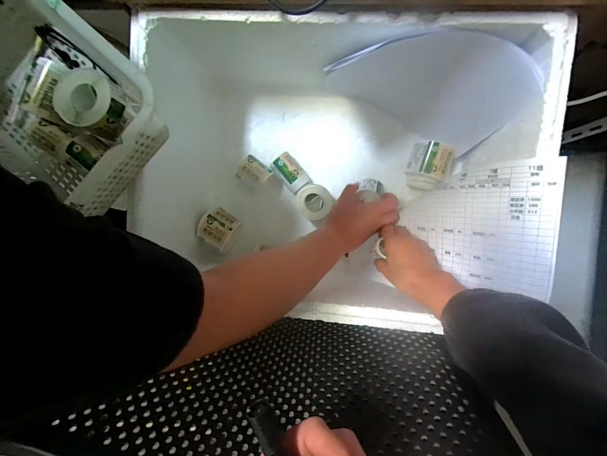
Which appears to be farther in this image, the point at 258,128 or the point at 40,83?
the point at 258,128

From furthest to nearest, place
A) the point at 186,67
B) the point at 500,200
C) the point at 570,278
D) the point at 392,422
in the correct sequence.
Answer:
the point at 570,278, the point at 186,67, the point at 500,200, the point at 392,422

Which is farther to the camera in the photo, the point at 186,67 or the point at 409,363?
the point at 186,67

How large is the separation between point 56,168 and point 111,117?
0.136 m

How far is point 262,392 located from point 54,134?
1.300 feet

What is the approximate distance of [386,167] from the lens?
56.6 centimetres

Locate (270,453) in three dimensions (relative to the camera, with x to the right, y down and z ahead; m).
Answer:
(-0.020, 0.136, 0.171)

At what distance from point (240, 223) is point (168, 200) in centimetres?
13.4

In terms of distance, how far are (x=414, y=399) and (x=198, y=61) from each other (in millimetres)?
618

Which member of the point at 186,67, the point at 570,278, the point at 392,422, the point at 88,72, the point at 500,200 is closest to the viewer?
the point at 392,422

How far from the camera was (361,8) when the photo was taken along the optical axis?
0.341m

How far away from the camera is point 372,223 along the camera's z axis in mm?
460

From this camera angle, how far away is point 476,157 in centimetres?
49.3

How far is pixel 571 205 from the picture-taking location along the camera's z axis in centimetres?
87.1

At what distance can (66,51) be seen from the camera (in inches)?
15.29

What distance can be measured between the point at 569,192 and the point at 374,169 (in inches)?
28.97

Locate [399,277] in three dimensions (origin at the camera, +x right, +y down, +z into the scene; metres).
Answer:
(0.136, 0.071, 0.406)

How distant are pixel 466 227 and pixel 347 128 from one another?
0.291 metres

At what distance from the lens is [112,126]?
0.337 metres

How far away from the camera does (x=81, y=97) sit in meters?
0.327

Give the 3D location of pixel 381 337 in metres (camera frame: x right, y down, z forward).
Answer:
(0.112, 0.156, 0.407)

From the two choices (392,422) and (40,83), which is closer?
(392,422)

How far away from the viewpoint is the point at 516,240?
14.09 inches
